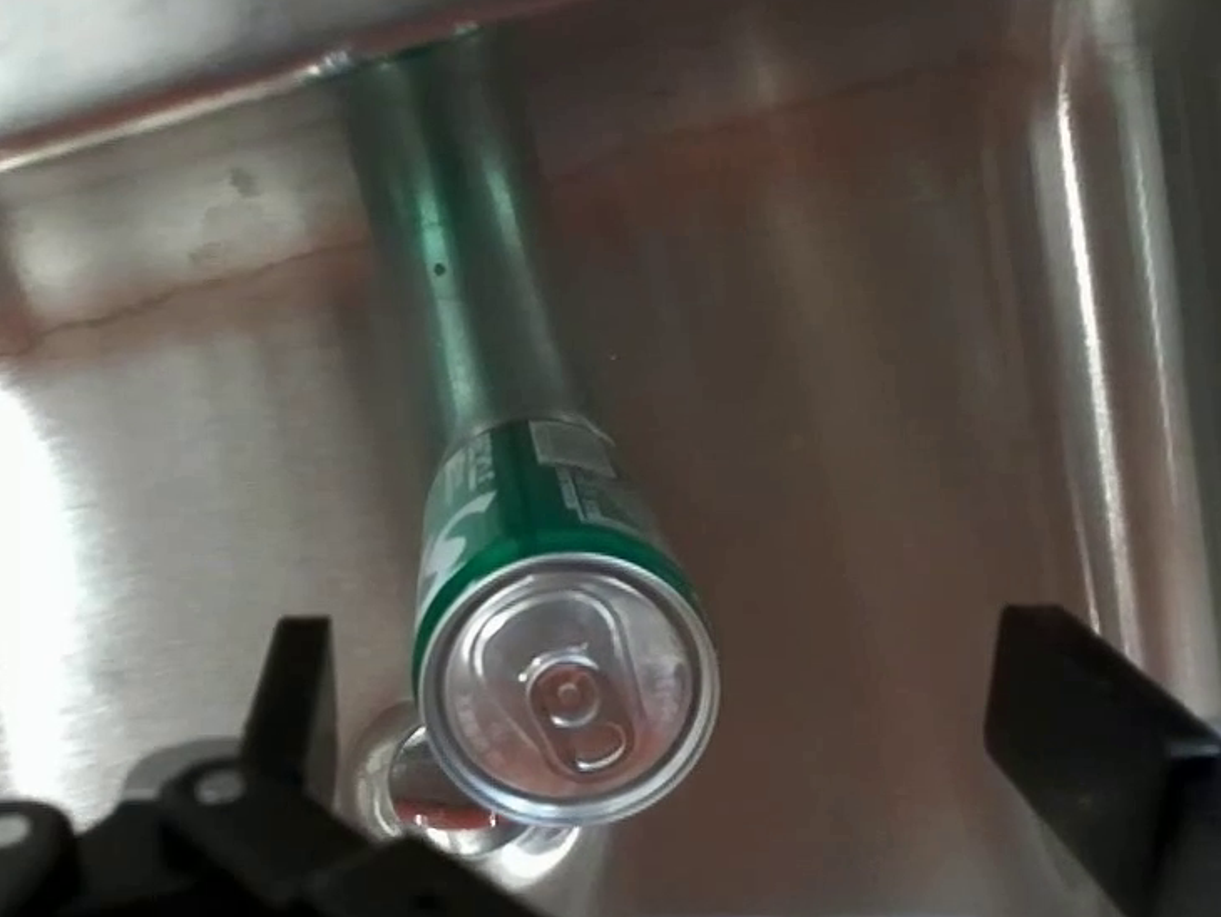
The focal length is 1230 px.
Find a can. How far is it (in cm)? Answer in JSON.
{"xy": [566, 661], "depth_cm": 21.7}
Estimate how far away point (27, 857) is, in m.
0.10
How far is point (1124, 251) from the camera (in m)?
0.27
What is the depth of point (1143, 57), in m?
0.25
